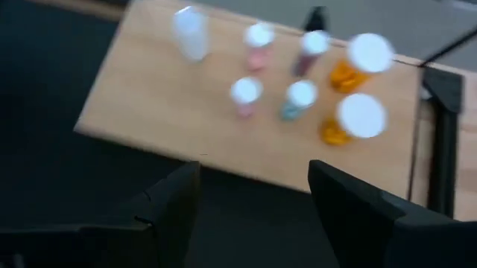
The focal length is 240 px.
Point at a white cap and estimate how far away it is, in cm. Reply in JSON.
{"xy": [361, 111], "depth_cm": 23.3}
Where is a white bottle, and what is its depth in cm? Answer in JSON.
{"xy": [189, 21], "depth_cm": 25.7}
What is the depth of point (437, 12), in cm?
121.7
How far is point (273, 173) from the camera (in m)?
0.283
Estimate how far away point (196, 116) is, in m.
0.297
